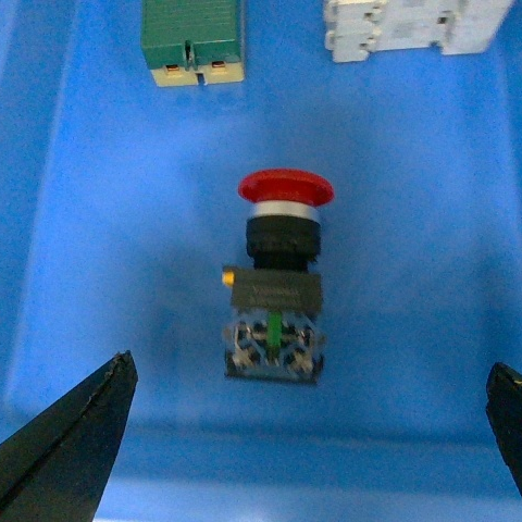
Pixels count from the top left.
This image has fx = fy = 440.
1. From the fingertips, how far forward (along the gripper axis) is the blue tray at (46, 218)? Answer in millimetres.
107 millimetres
2. How far is the button at (281, 283) displaced sideways from the gripper fingers? Answer in millimetres.
Left: 3 millimetres
